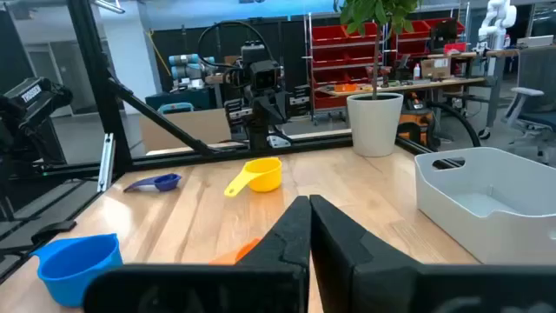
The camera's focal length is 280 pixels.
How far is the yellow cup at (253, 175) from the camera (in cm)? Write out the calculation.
Actual span ~ 9.2 cm
Edges: (233, 179), (281, 172)
Span in the image = sqrt((281 - 233)**2 + (179 - 172)**2) = 49 px
Distance from the camera = focal length * actual span / span in the image = 280 * 9.2 / 49 = 52.6 cm
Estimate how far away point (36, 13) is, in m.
3.827
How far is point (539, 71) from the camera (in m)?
2.487
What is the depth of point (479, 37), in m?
2.938
